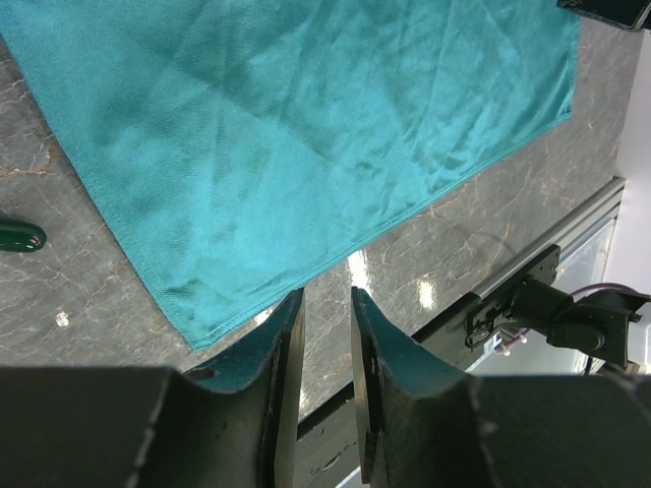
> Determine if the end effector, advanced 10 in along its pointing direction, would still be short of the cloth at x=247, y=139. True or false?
false
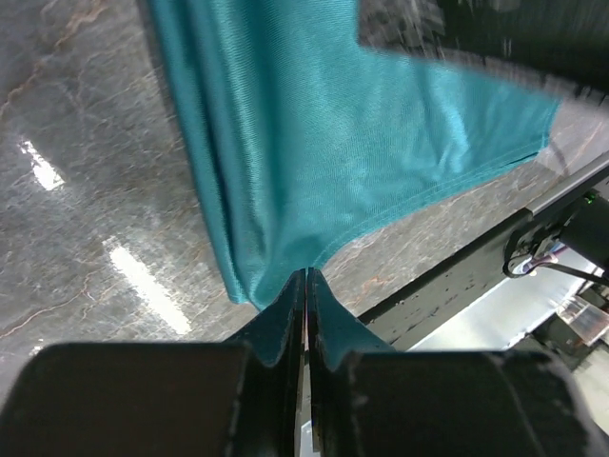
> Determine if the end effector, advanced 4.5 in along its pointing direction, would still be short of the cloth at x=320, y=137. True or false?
false
